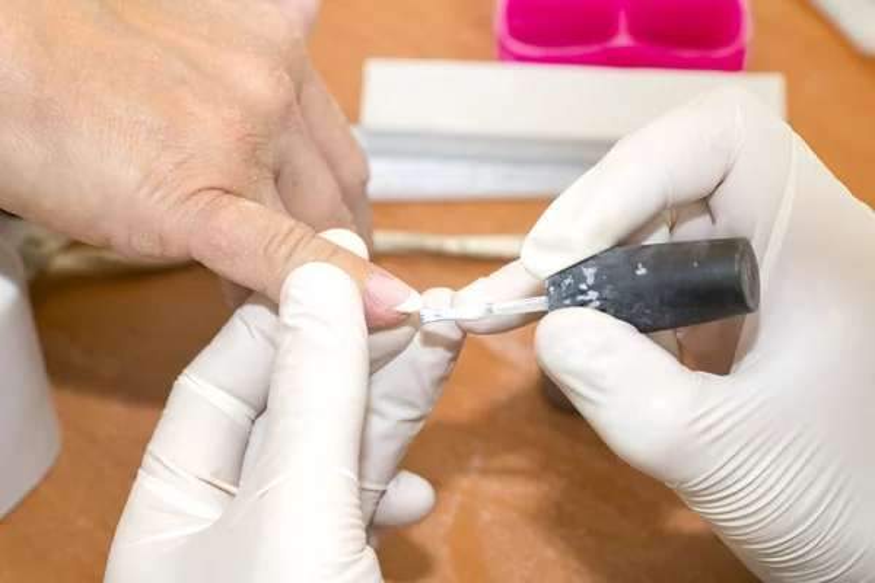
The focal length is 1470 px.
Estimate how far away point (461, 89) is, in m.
0.475
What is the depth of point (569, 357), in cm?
32.7
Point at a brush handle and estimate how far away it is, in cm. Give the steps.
Position in the image: (664, 283)
Edges: (547, 289), (759, 279)
Apparent size = √((759 - 547)² + (289 - 279)²) = 212 px
True size ≈ 4.6 cm
Distance from the camera = focal length · true size / apparent size = 1470 · 4.6 / 212 = 31.9 cm
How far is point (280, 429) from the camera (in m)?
0.326
